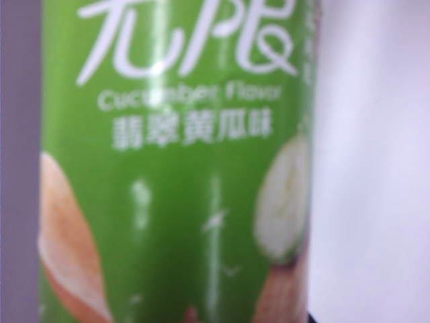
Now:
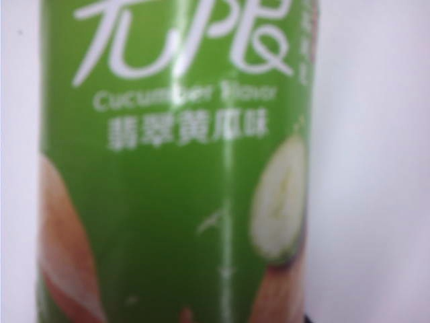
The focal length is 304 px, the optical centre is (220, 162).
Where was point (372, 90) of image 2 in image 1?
[412, 177]
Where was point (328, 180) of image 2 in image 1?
[391, 220]
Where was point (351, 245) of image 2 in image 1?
[405, 254]
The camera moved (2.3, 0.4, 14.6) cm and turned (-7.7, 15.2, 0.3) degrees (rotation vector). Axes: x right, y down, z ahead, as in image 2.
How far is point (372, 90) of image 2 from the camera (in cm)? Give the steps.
Same point in image 1: (412, 177)
Lens distortion: small
Corrected for the turn = (412, 177) rotated by (7.7, -15.2, -0.3) degrees = (314, 136)
Disparity in x = 314 - 372 = -58 px
Pixels from centre = 314 - 220 = 94 px
Depth = (focal length · move right - pixels from centre · move ahead) / disparity = (304 · 2.3 - 94 · 14.6) / (-58) = (699.2 - 1372.4) / (-58) = -673.2 / (-58) = 11.6 cm
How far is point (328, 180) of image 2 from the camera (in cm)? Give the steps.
Same point in image 1: (391, 220)
Lens distortion: small
Corrected for the turn = (391, 220) rotated by (7.7, -15.2, -0.3) degrees = (295, 174)
Disparity in x = 295 - 328 = -33 px
Pixels from centre = 295 - 220 = 75 px
Depth = (focal length · move right - pixels from centre · move ahead) / disparity = (304 · 2.3 - 75 · 14.6) / (-33) = (699.2 - 1095) / (-33) = -395.8 / (-33) = 12.0 cm
